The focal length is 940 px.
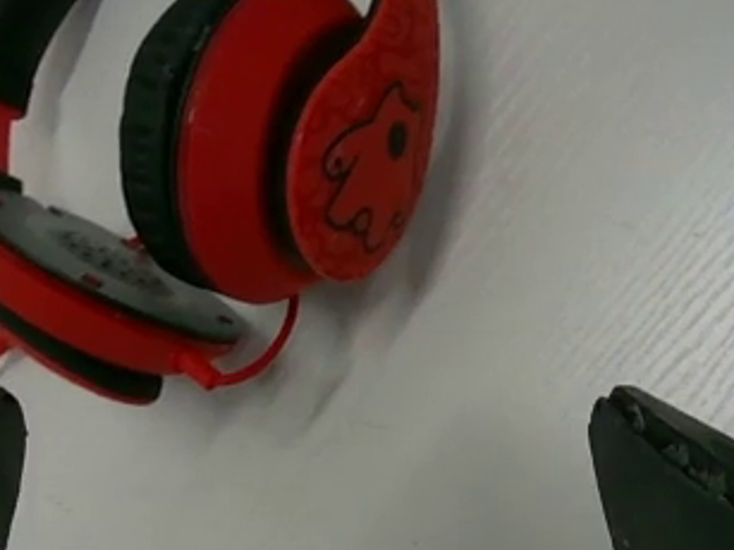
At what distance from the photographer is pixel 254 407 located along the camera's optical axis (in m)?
0.288

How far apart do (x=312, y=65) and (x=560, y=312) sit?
9.2 centimetres

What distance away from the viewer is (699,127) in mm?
240

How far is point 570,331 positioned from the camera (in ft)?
0.813

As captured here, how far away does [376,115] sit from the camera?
0.738 ft

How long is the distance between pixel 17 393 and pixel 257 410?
0.341 ft

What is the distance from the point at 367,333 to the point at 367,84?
8.2cm

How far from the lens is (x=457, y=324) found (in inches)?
10.33

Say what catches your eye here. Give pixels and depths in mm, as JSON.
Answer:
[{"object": "headphones", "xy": [237, 111], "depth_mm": 211}]

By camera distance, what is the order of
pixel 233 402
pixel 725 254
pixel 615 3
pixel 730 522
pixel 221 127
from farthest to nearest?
pixel 233 402 > pixel 615 3 > pixel 725 254 > pixel 221 127 > pixel 730 522

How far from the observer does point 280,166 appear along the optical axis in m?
0.217

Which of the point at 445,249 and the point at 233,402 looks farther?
the point at 233,402

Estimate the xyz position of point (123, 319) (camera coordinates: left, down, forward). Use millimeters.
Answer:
(61, 11, 231)

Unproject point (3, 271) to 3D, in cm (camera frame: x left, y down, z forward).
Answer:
(9.2, -0.1, 23.3)

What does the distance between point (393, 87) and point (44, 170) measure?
0.171 meters

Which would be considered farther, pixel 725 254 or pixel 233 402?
pixel 233 402

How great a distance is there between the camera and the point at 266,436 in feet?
0.935

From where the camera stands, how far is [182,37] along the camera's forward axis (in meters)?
0.216
